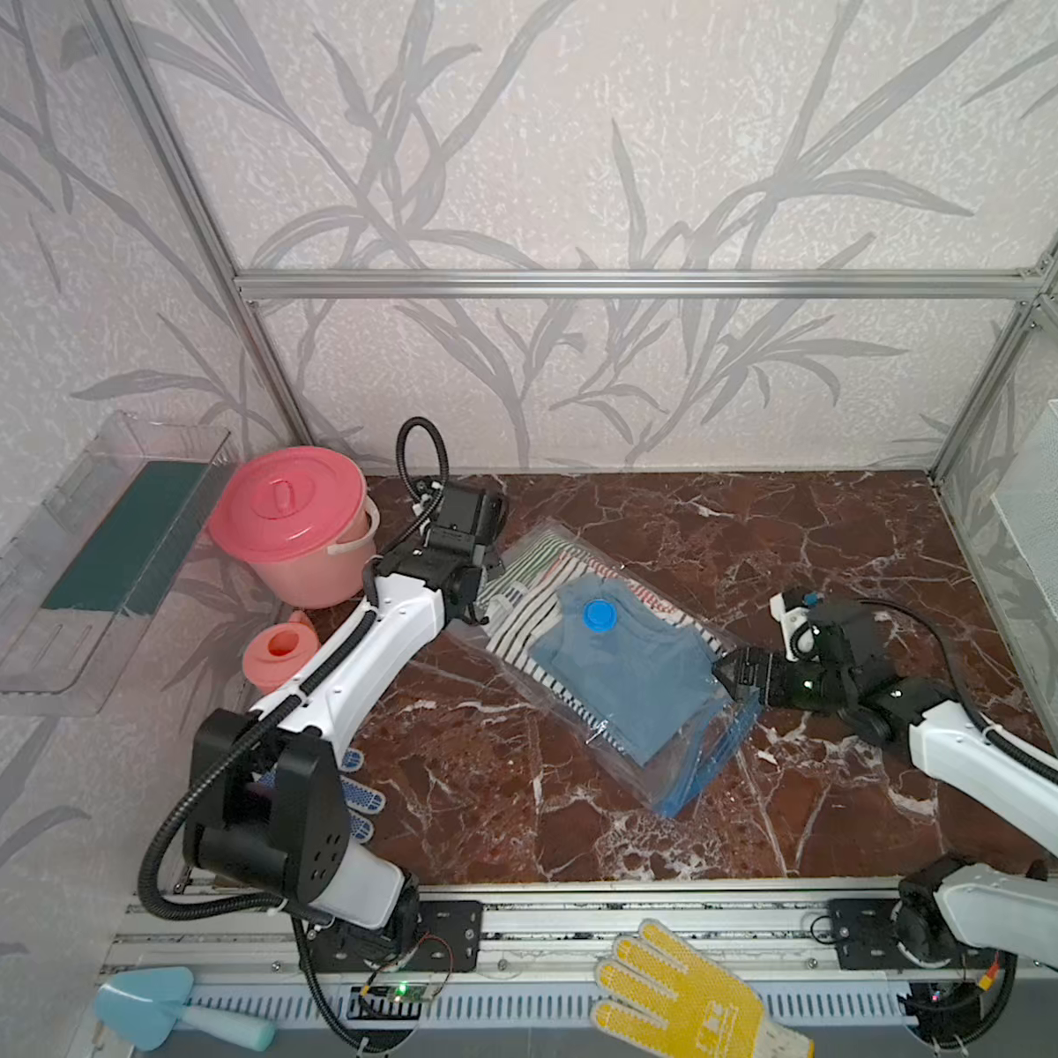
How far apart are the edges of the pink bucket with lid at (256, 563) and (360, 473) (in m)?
0.188
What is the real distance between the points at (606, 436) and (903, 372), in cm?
52.8
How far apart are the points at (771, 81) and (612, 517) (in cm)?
67.2
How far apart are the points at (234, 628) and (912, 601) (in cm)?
106.9
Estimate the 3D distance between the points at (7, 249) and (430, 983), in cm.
86.7
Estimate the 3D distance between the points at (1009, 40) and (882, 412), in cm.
55.5
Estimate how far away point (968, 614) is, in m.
1.040
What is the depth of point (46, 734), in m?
0.669
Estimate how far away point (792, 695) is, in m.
0.749
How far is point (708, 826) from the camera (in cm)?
83.3
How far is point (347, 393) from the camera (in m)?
1.131
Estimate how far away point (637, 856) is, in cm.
80.9
